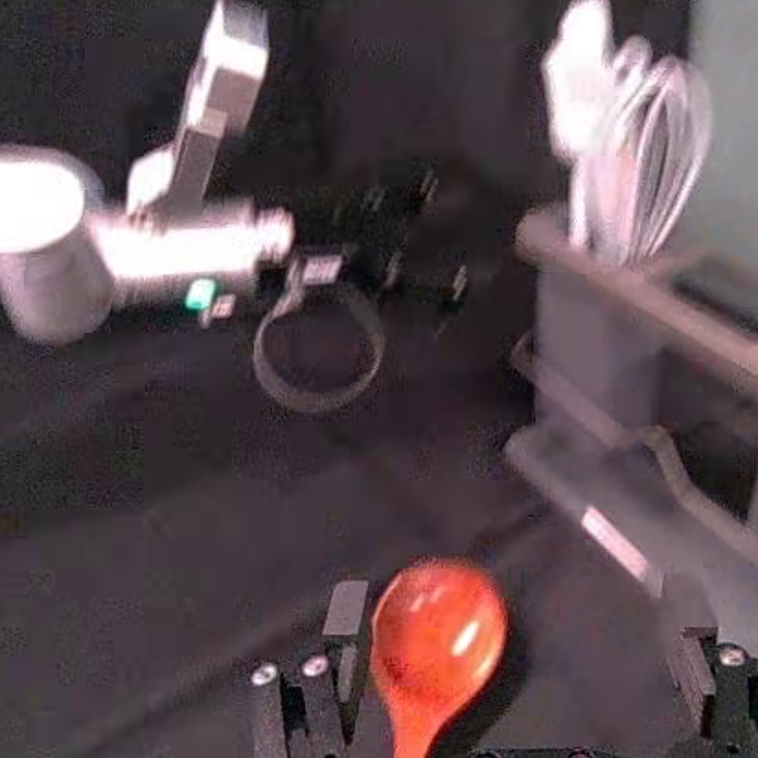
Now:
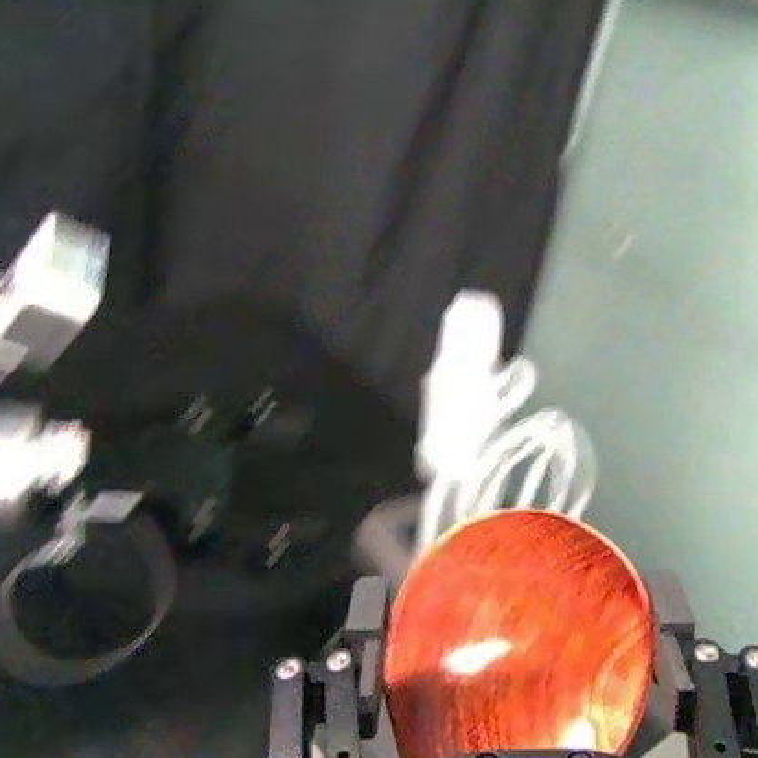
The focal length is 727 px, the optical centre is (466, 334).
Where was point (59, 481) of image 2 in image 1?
[278, 249]
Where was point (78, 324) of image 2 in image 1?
[256, 82]
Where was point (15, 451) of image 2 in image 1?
[242, 233]
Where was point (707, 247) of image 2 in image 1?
out of view
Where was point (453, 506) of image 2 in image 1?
[594, 184]
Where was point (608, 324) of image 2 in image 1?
out of view
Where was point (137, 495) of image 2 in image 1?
[338, 258]
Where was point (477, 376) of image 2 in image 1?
[587, 57]
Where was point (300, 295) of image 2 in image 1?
[456, 143]
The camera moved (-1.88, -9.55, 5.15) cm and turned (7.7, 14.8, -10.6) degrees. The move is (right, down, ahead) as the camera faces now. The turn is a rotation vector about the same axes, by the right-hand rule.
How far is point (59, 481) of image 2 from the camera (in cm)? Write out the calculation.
In image 1: (278, 249)
Lens distortion: small
With the camera's turn undone = (278, 249) rotated by (-7.7, -14.8, 10.6) degrees = (75, 289)
Parallax in y = 289 − 481 = -192 px
Pixels from centre = 289 − 334 = -45 px
Depth = (focal length × move down − pixels from centre × move ahead) ÷ parallax = (727 × (-9.55) − (-45) × 5.15) ÷ (-192) = (-6942.85 − (-231.75)) ÷ (-192) = -6711.1 ÷ (-192) = 35.0 cm
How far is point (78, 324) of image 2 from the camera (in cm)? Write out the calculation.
In image 1: (256, 82)
Lens distortion: small
With the camera's turn undone = (256, 82) rotated by (-7.7, -14.8, 10.6) degrees = (93, 113)
Parallax in y = 113 − 324 = -211 px
Pixels from centre = 113 − 334 = -221 px
Depth = (focal length × move down − pixels from centre × move ahead) ÷ parallax = (727 × (-9.55) − (-221) × 5.15) ÷ (-211) = (-6942.85 − (-1138.15)) ÷ (-211) = -5804.7 ÷ (-211) = 27.5 cm
